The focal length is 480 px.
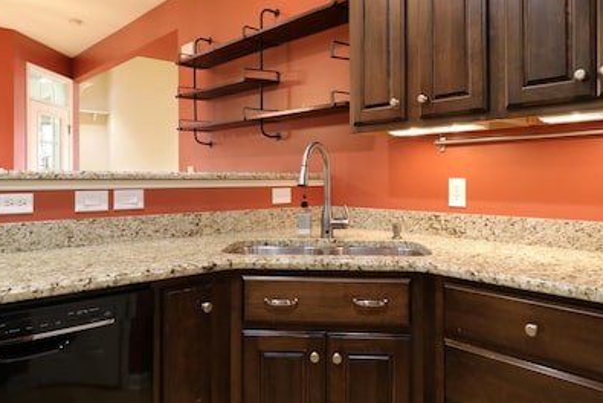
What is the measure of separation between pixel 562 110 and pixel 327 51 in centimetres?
147

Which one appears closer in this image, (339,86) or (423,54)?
(423,54)

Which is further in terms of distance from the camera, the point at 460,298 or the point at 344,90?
the point at 344,90

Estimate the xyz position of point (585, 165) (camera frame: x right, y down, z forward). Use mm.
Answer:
(1021, -130, 1725)

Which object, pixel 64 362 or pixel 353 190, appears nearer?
pixel 64 362

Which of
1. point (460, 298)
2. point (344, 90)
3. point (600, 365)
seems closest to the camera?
point (600, 365)

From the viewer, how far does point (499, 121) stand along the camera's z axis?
1676 mm

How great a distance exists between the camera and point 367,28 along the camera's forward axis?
6.66ft

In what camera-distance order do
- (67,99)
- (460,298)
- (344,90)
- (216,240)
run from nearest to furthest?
1. (460,298)
2. (216,240)
3. (344,90)
4. (67,99)

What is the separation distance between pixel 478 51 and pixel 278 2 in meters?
1.71

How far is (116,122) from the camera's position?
22.0 ft

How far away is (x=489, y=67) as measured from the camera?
5.35 ft

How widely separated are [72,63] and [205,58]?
3.73 m

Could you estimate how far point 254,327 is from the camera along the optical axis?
165cm

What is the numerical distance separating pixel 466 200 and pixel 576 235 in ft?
1.55

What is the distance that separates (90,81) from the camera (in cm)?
641

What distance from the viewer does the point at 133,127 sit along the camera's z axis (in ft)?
20.9

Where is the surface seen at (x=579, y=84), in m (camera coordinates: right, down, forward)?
(0.82, -0.35, 1.41)

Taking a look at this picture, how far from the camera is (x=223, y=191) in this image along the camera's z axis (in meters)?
2.32

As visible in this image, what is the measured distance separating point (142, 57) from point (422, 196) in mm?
4214

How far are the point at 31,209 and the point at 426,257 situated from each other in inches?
57.0

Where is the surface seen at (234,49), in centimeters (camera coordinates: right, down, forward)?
(-43, -98, 306)

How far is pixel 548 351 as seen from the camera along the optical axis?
1.26 metres
